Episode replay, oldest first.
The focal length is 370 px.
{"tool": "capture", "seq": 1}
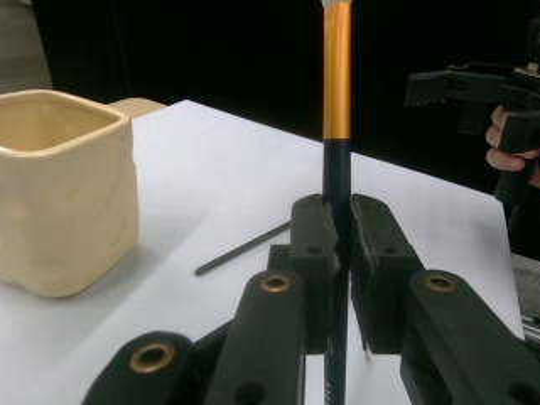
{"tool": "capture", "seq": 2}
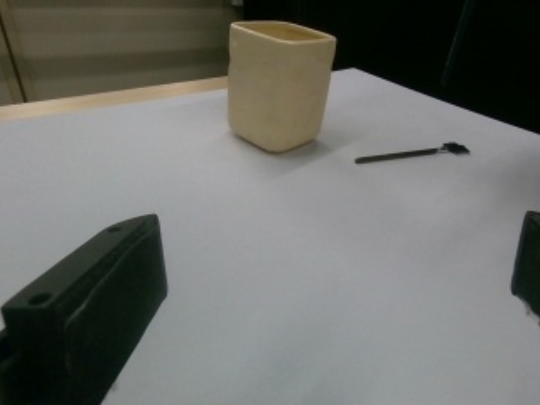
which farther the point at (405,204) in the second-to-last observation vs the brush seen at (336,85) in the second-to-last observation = the point at (405,204) in the second-to-last observation
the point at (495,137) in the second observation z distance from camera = 478 mm
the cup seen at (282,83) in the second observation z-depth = 325 mm
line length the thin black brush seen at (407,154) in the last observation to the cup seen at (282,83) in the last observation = 168 mm
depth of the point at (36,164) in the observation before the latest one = 194 mm
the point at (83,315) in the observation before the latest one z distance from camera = 245 mm
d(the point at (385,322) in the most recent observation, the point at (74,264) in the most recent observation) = 187 mm
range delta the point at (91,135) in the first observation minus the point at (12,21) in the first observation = -1172 mm
